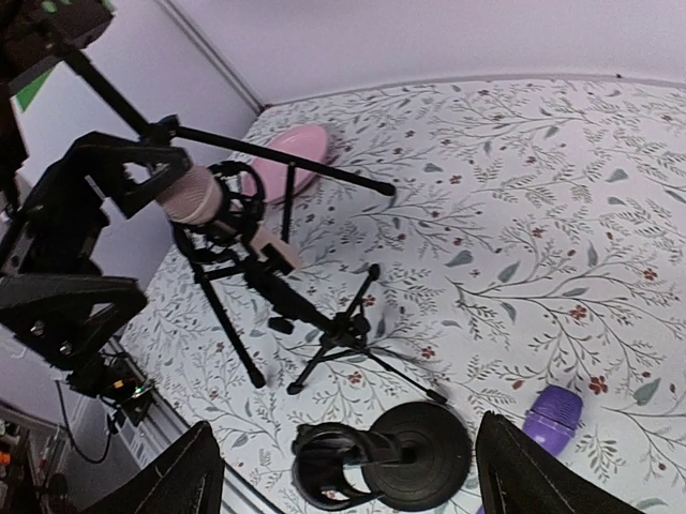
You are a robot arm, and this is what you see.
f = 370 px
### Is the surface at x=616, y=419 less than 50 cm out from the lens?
Yep

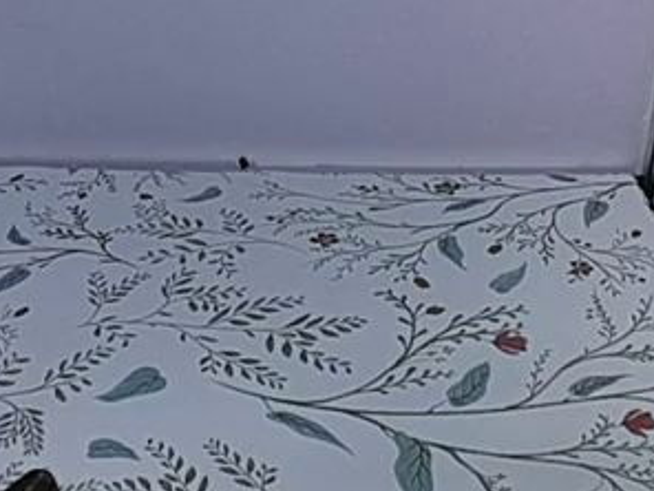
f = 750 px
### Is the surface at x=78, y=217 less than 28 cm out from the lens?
Nope

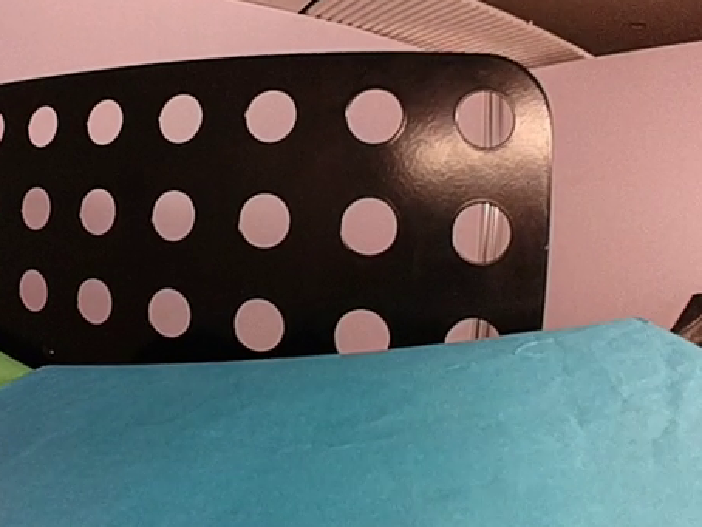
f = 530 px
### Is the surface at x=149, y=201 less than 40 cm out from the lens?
Yep

